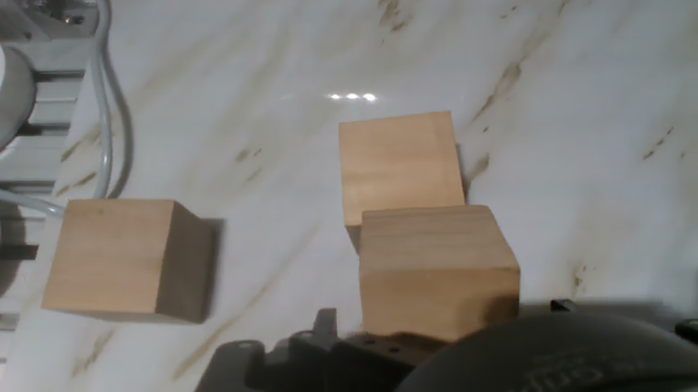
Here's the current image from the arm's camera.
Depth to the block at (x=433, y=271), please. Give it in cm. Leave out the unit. 18.3
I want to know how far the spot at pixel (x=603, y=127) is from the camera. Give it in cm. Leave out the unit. 30.7
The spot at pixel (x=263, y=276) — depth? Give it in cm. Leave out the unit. 29.7
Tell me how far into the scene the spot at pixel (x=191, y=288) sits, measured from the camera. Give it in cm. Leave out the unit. 27.8
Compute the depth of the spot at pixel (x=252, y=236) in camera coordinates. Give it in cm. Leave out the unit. 30.7
